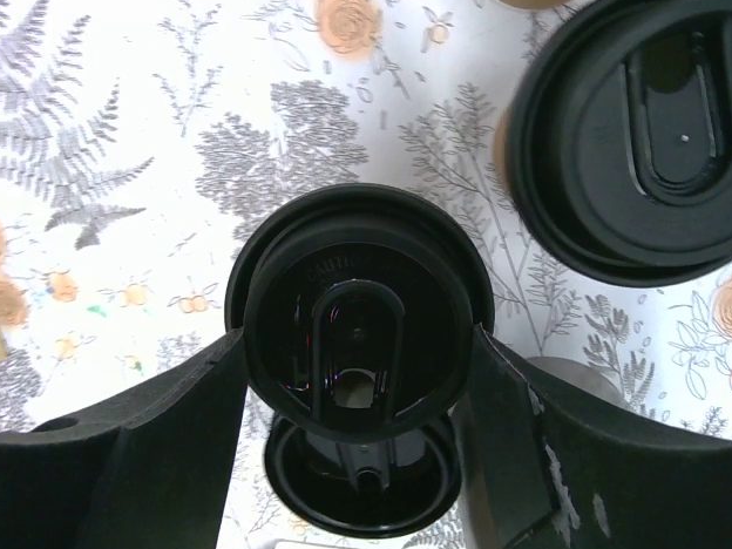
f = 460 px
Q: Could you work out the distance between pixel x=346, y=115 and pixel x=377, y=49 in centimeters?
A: 3.3
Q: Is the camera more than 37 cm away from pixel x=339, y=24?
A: no
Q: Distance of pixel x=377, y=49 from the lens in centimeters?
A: 22.0
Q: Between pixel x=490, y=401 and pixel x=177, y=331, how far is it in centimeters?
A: 20.4
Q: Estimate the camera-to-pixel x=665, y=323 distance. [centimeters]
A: 24.4
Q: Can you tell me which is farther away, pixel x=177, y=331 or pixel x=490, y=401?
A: pixel x=177, y=331
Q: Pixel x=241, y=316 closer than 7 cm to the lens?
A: no
